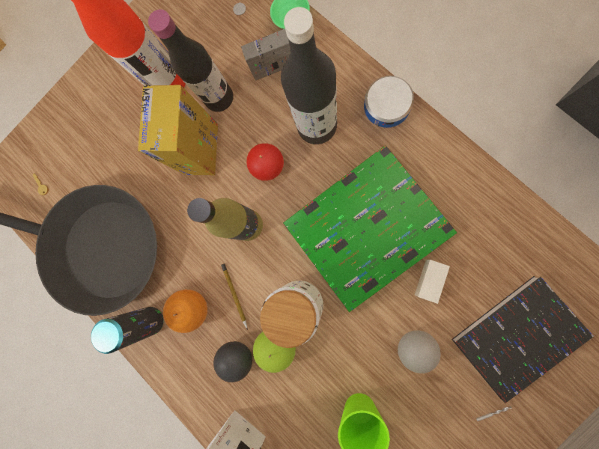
is the camera less than 350 millimetres away from the spot at (362, 173)
Yes or no?
Answer:
No.
For this image, determine the depth of the spot at (272, 309).
Answer:
About 498 millimetres.
Checking: how far is the can seen at (388, 101) from my camera right now?
Answer:
About 620 millimetres.
